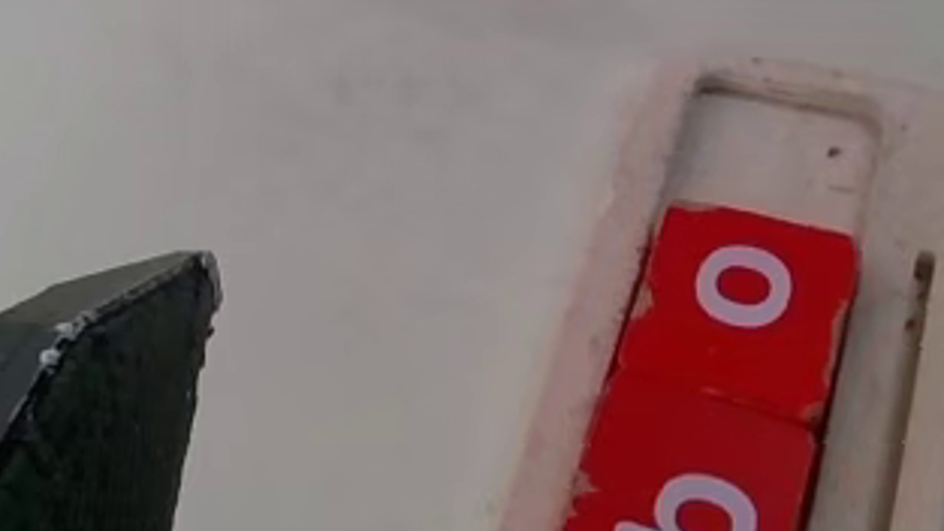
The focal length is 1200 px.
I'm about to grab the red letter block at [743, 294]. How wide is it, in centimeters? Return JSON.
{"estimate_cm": 3.0}
